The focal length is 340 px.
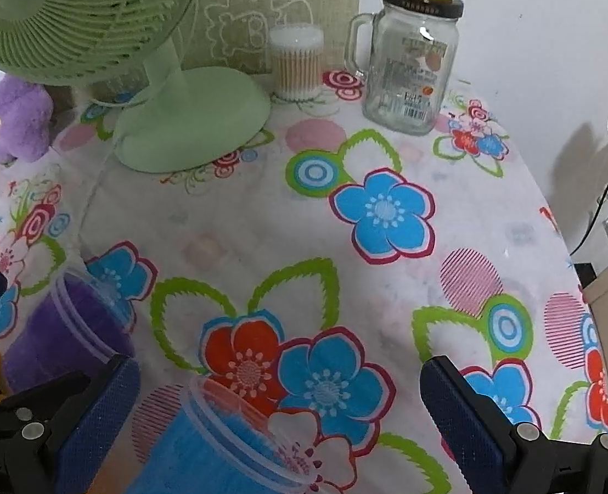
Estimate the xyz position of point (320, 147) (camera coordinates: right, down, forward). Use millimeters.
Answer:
(16, -91, 300)

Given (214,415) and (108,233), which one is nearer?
(214,415)

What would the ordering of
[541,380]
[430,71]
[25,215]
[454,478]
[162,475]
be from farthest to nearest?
1. [25,215]
2. [430,71]
3. [541,380]
4. [454,478]
5. [162,475]

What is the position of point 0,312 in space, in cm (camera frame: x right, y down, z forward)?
(-27.2, 5.6, 20.9)

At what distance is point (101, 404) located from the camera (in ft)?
0.25

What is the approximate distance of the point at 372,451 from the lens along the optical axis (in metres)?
0.17

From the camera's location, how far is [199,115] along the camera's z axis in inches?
11.77

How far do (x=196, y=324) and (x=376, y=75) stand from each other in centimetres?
25.8

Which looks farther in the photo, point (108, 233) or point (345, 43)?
point (345, 43)

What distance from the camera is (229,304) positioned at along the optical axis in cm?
21.8

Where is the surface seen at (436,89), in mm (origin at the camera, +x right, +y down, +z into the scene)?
(119, -140, 261)

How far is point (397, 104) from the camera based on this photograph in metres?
0.28

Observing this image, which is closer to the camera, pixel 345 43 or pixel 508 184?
pixel 508 184

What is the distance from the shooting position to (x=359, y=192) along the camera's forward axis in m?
0.27

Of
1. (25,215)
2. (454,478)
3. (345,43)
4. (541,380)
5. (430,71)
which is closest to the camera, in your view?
(454,478)

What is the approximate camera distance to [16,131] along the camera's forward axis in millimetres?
278

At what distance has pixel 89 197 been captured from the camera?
10.87 inches

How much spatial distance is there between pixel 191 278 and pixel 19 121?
1.017 ft

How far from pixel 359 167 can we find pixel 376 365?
168 millimetres

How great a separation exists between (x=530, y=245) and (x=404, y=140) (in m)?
0.15

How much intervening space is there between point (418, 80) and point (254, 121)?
160 millimetres

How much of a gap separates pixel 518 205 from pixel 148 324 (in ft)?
1.06

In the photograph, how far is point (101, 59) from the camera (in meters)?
0.17
